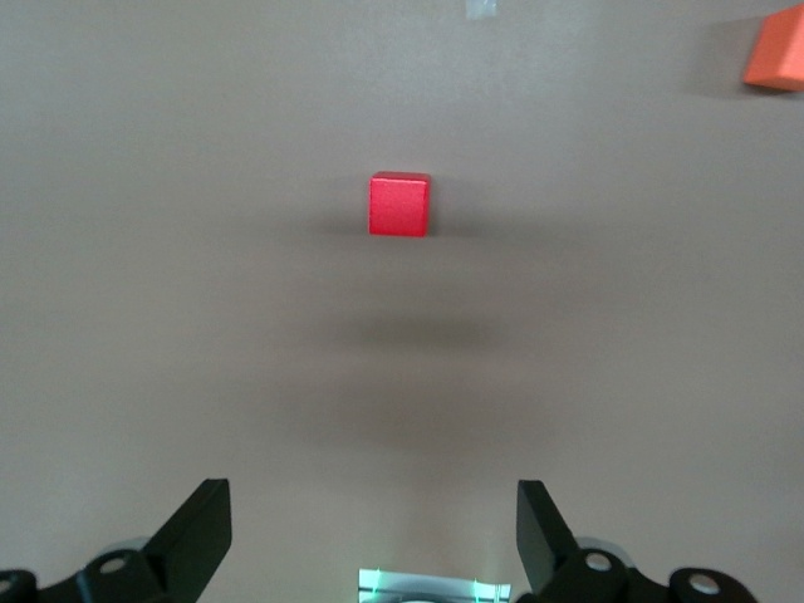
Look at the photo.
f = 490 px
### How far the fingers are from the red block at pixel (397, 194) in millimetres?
288 millimeters

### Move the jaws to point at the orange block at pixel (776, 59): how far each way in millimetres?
286 millimeters to the right, then 228 millimeters up

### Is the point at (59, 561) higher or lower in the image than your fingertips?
lower

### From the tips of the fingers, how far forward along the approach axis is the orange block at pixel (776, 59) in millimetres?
217 millimeters

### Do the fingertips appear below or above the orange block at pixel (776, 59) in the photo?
below

